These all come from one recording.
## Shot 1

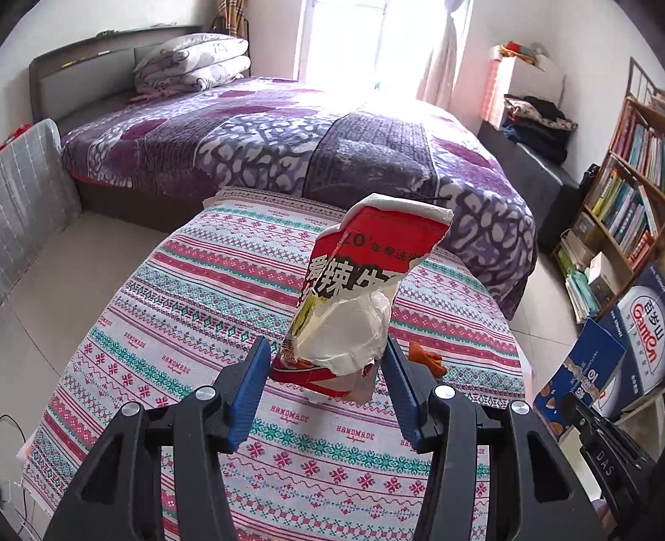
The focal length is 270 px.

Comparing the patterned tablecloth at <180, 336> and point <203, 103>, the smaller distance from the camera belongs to the patterned tablecloth at <180, 336>.
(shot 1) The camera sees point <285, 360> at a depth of 103 millimeters.
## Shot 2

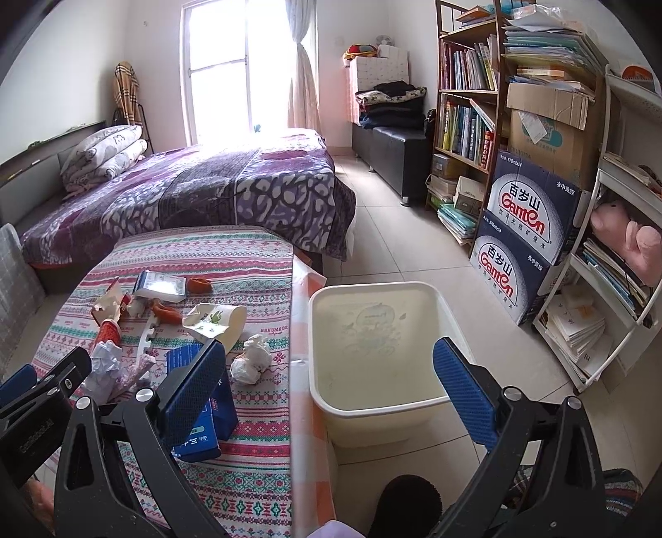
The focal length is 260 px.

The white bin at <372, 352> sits 514 millimeters from the camera.
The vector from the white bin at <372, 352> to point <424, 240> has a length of 710 millimeters.
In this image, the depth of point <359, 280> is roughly 855 millimeters.
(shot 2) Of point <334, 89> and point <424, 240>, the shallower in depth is point <424, 240>.
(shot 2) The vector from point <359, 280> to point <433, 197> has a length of 722 millimeters.
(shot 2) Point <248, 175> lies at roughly 689 millimeters from the camera.
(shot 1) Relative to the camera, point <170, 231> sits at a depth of 738 millimeters.
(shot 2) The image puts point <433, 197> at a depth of 1237 millimeters.
